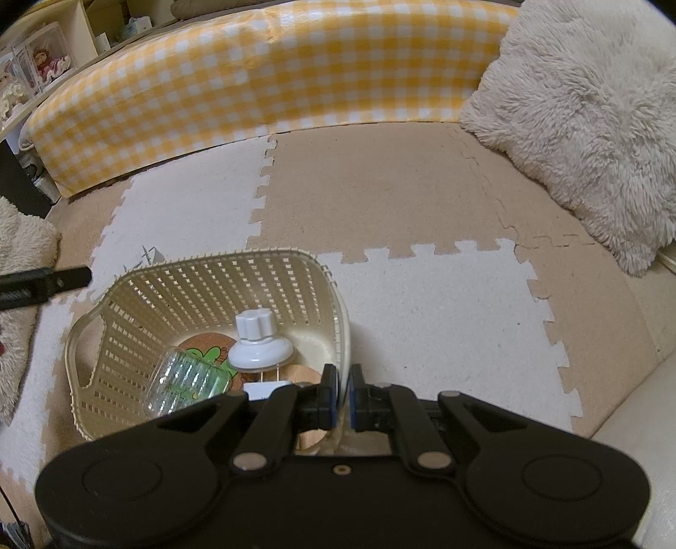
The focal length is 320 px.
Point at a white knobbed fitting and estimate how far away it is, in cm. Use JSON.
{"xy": [259, 349], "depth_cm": 21.4}
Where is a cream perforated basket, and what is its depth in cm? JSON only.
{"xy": [153, 307], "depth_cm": 22.5}
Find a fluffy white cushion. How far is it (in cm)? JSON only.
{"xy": [576, 98], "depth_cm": 22.8}
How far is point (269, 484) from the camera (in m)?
0.047
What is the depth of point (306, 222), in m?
0.340
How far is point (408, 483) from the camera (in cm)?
4.9
